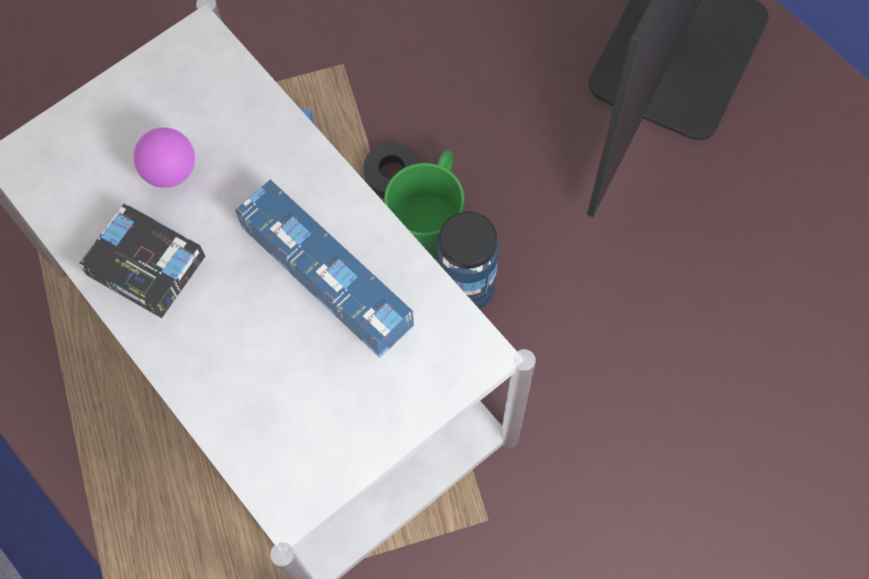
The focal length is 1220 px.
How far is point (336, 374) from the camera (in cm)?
110.0
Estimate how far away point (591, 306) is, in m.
1.428
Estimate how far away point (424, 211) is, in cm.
146.9
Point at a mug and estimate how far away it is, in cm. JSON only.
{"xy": [425, 199], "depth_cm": 147.5}
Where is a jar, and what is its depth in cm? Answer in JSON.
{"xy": [470, 254], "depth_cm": 129.4}
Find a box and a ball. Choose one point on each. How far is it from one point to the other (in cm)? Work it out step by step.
Box: at (325, 268), depth ~ 109.4 cm
Ball: at (164, 157), depth ~ 112.2 cm
Difference in the image plane ~ 18.1 cm
Depth difference = 112.2 - 109.4 = 2.8 cm
Total distance = sqrt(difference in the image plane**2 + depth difference**2) = sqrt(18.1**2 + 2.8**2) = 18.3 cm
